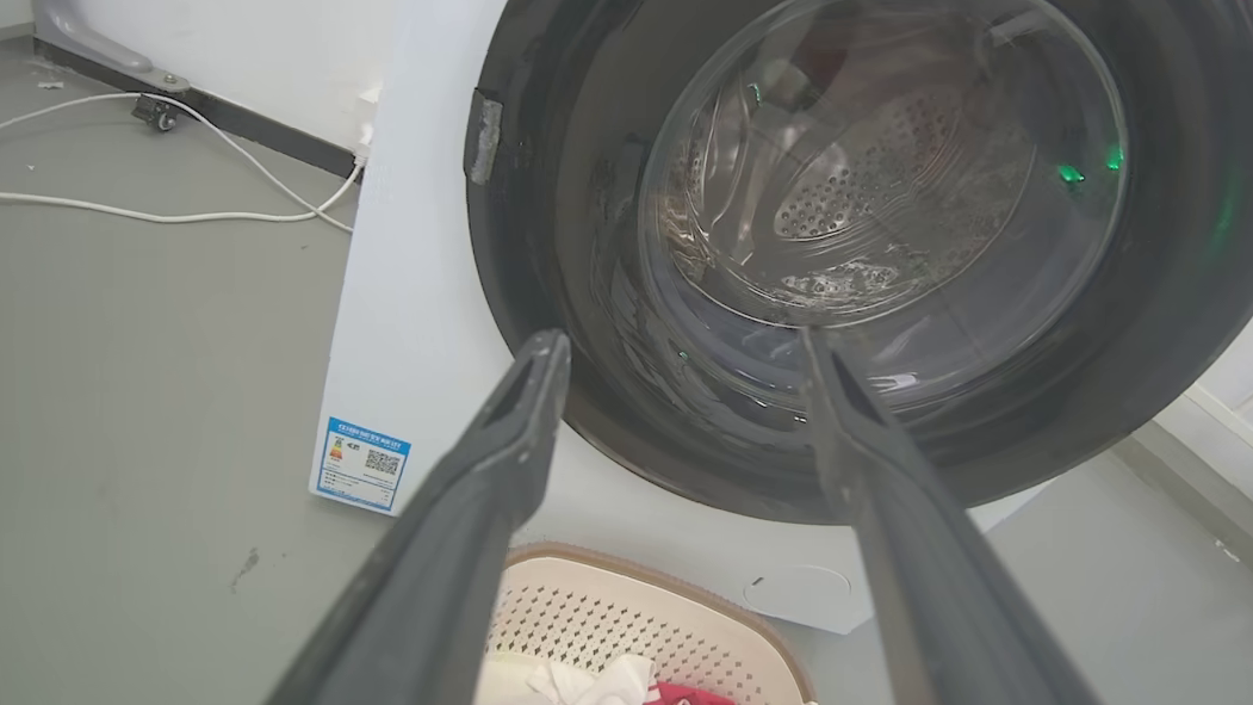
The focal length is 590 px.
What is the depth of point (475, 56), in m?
0.326
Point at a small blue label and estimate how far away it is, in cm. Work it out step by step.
Pixel: (361, 464)
Opposite edges: (320, 453), (401, 479)
Size in pixels = √((401 − 320)² + (479 − 453)²) = 85 px
Actual size ≈ 7.3 cm
Depth = focal length × actual size / size in pixels = 590 × 7.3 / 85 = 50.7 cm
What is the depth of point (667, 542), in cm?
58.3
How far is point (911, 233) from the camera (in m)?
0.439
